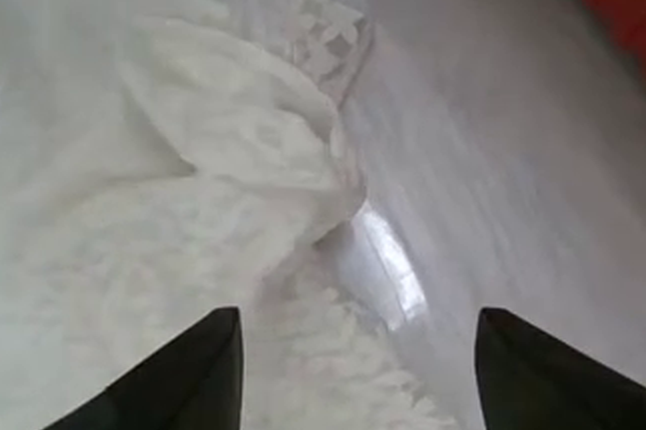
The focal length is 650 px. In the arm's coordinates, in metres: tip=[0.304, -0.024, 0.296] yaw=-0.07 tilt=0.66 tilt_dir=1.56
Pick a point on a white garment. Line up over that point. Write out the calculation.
White garment: at (145, 183)
Where the gripper would land: (340, 402)
Offset right in the image ≈ -0.123 m
Offset up in the image ≈ 0.137 m
Image right, in the arm's axes = (cos(yaw), sin(yaw)) = (cos(-0.07), sin(-0.07)) = (0.998, -0.070)
Image up, in the arm's axes = (-sin(yaw), cos(yaw)) = (0.070, 0.998)
Move = offset right × image right + offset up × image up = -0.123 × (0.998, -0.070) + 0.137 × (0.070, 0.998) = (-0.113, 0.145) m
New position = tip + move = (0.304, -0.024) + (-0.113, 0.145) = (0.191, 0.121) m
Distance to move = √((-0.113)² + 0.145²) = 0.184 m
Lined up already (within 0.02 m)? 0.184 ≥ 0.02, so no
